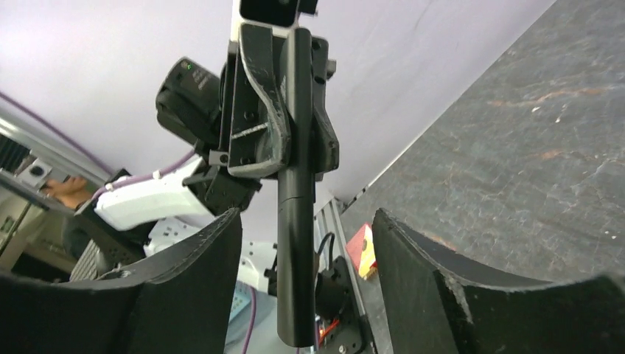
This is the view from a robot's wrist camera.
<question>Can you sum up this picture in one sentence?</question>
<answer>A robot arm's black gripper holds a dark rod upright near a dark, marbled surface and a pale wall or panel, with more black jaws showing at the bottom edge.</answer>
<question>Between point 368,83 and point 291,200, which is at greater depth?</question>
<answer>The more distant is point 368,83.</answer>
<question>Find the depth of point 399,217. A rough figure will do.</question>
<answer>It's about 0.56 m away.</answer>
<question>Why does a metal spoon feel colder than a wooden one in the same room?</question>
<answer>Metal conducts heat away from your hand faster than wood does.</answer>
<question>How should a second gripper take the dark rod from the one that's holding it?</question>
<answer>Grasp its free lower part, then let the other release</answer>
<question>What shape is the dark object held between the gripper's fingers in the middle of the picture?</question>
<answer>A long, thin cylinder</answer>
